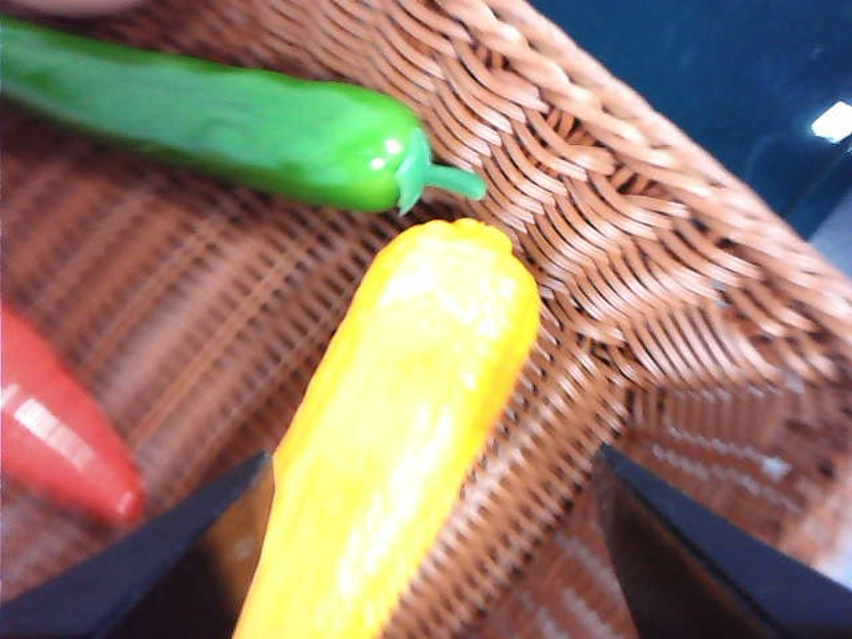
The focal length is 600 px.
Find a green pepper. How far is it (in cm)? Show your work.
Pixel: (338, 145)
Edges: (227, 181), (249, 70)
Size in pixels = sqrt((249 - 227)^2 + (181 - 70)^2) = 113 px
True size: about 2.9 cm
Distance = focal length * true size / size in pixels = 600 * 2.9 / 113 = 15.4 cm
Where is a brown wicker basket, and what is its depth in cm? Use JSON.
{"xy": [191, 293], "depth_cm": 18.2}
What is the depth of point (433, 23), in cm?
14.1
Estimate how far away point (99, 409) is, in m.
0.172
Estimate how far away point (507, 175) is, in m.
0.158
